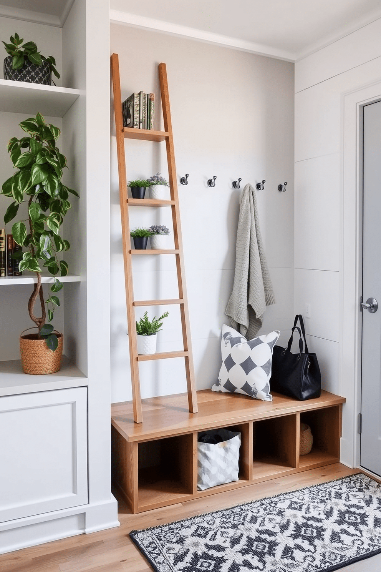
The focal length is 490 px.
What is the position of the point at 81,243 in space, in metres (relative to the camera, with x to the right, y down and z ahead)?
(-0.50, -0.20, 2.28)

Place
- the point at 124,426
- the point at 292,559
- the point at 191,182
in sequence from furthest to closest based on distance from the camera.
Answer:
the point at 191,182 > the point at 124,426 > the point at 292,559

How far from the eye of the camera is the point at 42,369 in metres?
2.25

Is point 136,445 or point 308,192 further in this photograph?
point 308,192

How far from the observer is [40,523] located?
7.11ft

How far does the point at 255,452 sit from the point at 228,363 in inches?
25.0

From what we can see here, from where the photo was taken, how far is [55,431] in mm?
2176

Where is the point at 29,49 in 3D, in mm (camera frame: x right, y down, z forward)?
(-720, -1058, 2203)

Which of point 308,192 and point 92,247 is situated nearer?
point 92,247

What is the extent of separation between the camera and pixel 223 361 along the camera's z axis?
116 inches

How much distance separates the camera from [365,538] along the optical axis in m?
2.17

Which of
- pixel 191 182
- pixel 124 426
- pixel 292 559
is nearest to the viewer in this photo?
pixel 292 559

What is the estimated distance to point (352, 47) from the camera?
2.78m

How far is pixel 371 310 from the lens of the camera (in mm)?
2730

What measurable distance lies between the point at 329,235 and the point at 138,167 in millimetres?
1220

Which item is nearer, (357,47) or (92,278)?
(92,278)

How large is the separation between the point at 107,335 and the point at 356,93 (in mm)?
1919

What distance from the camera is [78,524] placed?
2.25 m

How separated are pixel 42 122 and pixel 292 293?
1934mm

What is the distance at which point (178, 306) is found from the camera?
9.53ft

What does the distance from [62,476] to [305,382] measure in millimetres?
1431

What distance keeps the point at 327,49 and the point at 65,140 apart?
5.45ft

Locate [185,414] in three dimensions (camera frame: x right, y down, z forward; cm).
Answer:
(-3, 67, 257)
